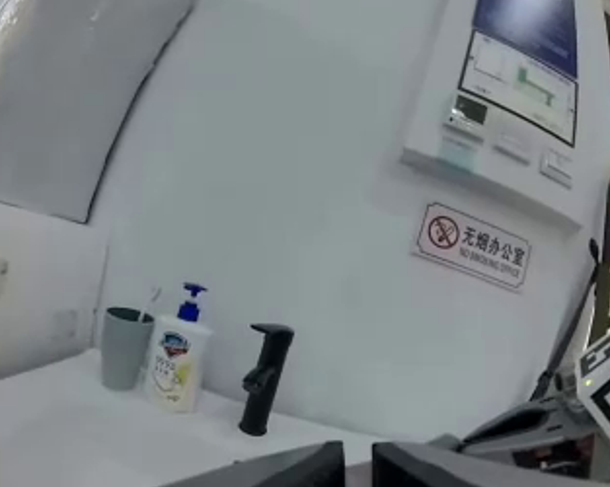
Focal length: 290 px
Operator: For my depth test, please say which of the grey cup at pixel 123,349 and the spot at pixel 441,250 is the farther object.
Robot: The spot at pixel 441,250
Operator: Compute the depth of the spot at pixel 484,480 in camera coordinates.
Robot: 5.3 cm
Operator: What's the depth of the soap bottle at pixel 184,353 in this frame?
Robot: 41.7 cm
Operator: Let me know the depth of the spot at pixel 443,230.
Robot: 54.9 cm
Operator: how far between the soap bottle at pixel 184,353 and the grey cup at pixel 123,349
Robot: 10.4 cm
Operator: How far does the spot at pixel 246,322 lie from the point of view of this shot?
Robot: 54.9 cm
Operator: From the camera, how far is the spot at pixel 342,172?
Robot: 58.7 cm
